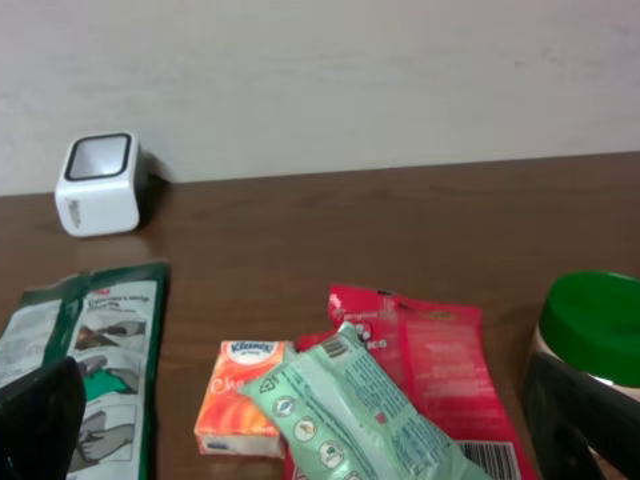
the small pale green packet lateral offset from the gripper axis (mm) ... 29 to the right
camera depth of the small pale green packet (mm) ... 211
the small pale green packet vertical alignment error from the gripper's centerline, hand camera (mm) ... 103 down
